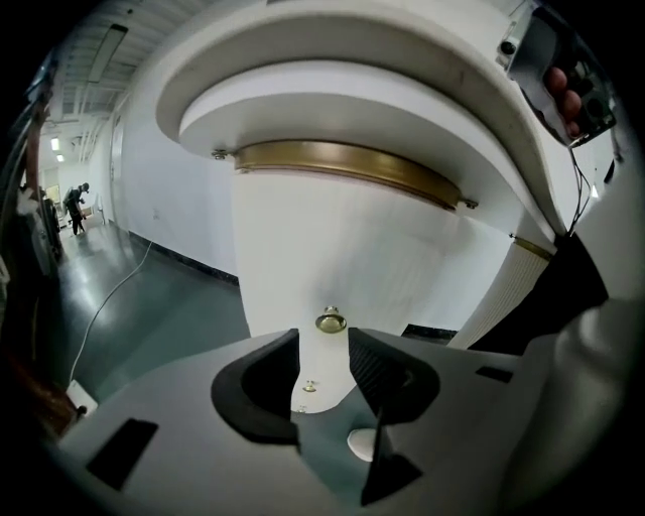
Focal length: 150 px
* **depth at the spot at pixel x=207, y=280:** 36 in
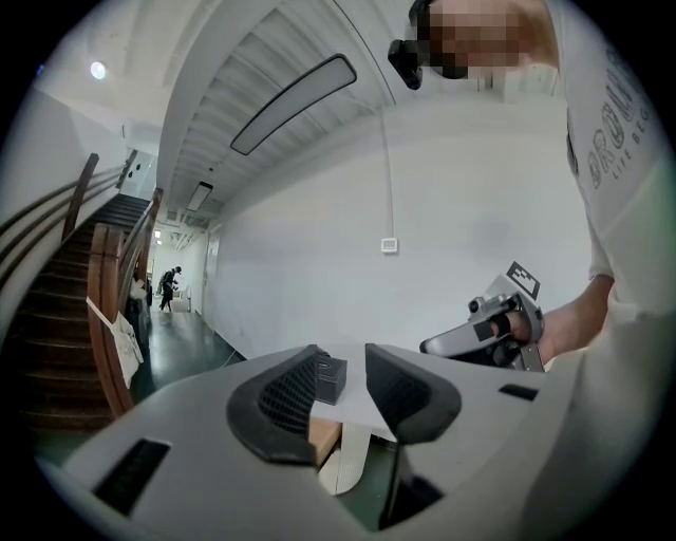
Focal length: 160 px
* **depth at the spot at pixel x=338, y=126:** 49 in
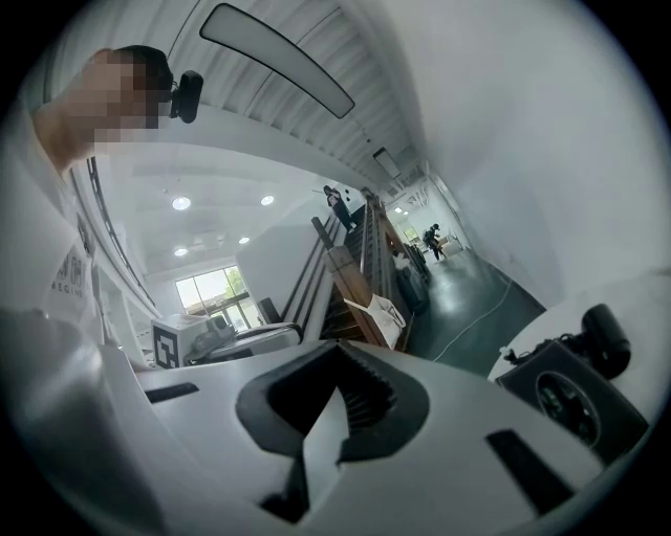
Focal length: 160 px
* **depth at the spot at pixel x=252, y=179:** 172 in
